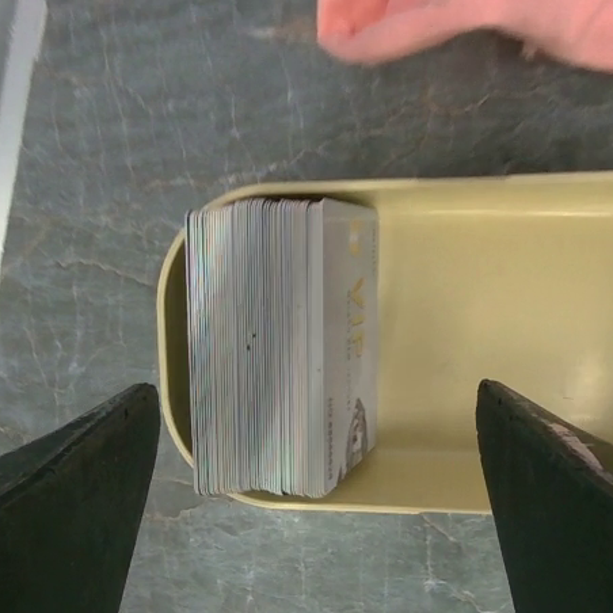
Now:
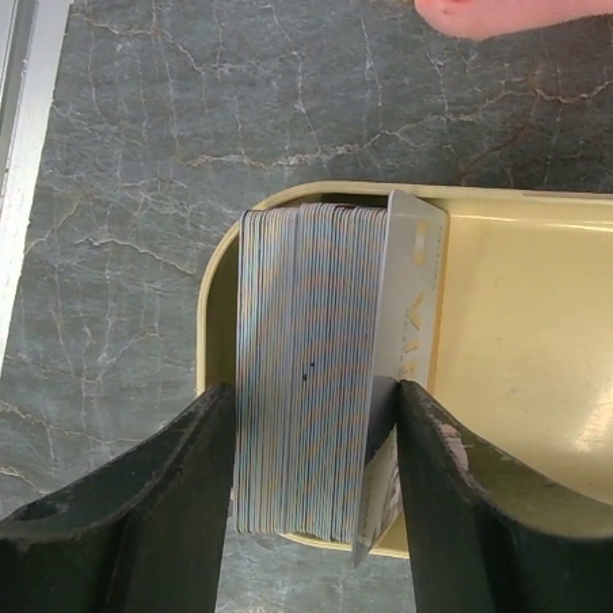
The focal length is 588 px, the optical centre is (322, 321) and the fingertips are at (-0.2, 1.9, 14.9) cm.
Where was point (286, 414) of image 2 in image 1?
[234, 382]
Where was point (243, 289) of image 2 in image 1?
[190, 277]
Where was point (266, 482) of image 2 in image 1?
[221, 447]
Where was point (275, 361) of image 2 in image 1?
[222, 336]
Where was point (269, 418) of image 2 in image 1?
[219, 387]
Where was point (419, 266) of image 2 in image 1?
[356, 257]
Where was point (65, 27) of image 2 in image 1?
[31, 81]
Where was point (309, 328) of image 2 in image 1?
[250, 304]
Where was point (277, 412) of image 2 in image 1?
[226, 381]
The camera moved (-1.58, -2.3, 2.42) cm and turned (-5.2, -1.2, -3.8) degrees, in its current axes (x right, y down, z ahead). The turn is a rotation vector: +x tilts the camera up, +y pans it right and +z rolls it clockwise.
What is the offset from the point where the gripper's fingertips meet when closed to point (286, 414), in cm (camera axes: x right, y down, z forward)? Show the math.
In image 1: (234, 382)
Lens distortion: small
Corrected for the turn = (234, 382) rotated by (5.2, 1.2, 3.8) degrees = (245, 323)
Shift in y = 323 − 414 = -91 px
Pixels from centre = 323 − 321 = 2 px
Depth = (focal length × move down − pixels from centre × move ahead) / shift = (588 × (-2.3) − 2 × 2.42) / (-91) = (-1352.4 − 4.84) / (-91) = -1357.24 / (-91) = 14.9 cm
Right of the camera = (x − centre x) × depth / focal length = (286 − 322) × 14.9 / 588 = -0.9 cm
Down from the camera = (y − centre y) × depth / focal length = (414 − 321) × 14.9 / 588 = 2.4 cm
From the fingertips = (right, down, depth) − fingertips = (-0.9, 2.4, 14.9) − (-0.2, 1.9, 14.9) = (-0.7, 0.5, 0.0) cm
Between the fingers? yes
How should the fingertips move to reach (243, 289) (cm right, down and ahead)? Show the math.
In image 1: (190, 277)
Lens distortion: small
Corrected for the turn = (190, 277) rotated by (5.2, 1.2, 3.8) degrees = (206, 215)
Shift in y = 215 − 289 = -74 px
Pixels from centre = 215 − 321 = -106 px
Depth = (focal length × move down − pixels from centre × move ahead) / shift = (588 × (-2.3) − (-106) × 2.42) / (-74) = (-1352.4 − (-256.52)) / (-74) = -1095.88 / (-74) = 14.8 cm
Right of the camera = (x − centre x) × depth / focal length = (243 − 322) × 14.8 / 588 = -2.0 cm
Down from the camera = (y − centre y) × depth / focal length = (289 − 321) × 14.8 / 588 = -0.8 cm
From the fingertips = (right, down, depth) − fingertips = (-2.0, -0.8, 14.8) − (-0.2, 1.9, 14.9) = (-1.8, -2.7, -0.1) cm
Between the fingers? no
